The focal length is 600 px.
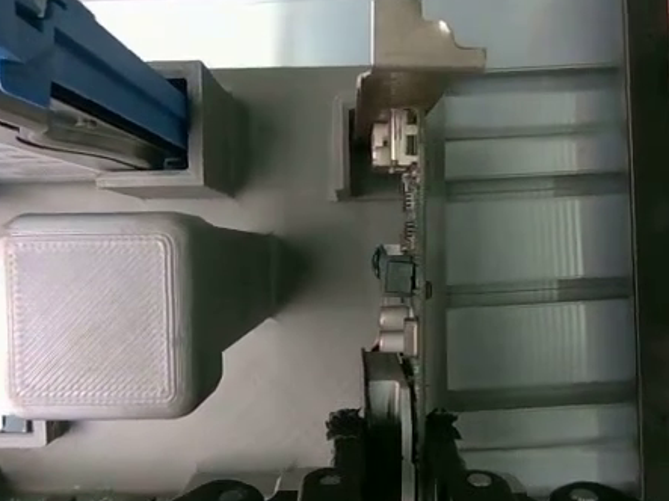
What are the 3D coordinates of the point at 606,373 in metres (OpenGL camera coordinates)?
(0.102, -0.046, -0.218)

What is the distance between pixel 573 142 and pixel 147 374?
18.8 centimetres

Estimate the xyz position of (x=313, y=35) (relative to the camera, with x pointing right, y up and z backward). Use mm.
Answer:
(-8, 81, -226)

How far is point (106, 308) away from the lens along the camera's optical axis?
0.264 ft

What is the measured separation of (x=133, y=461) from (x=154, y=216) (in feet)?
0.567

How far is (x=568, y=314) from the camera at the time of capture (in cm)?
22.0

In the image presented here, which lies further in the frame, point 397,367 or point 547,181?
point 547,181

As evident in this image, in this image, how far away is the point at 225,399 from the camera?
0.223 m

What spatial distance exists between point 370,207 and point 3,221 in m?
0.137

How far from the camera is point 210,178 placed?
0.624 ft

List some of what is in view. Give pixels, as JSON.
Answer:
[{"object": "gpu", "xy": [406, 218]}]

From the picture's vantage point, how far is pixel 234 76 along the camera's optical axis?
0.223 metres

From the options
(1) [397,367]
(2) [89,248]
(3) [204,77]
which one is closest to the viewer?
(2) [89,248]

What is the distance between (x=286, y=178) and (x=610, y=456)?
6.34 inches

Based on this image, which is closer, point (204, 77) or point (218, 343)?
point (218, 343)

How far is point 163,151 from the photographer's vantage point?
178mm

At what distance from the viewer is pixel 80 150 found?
0.148 m

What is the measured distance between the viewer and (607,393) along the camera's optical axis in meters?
0.218
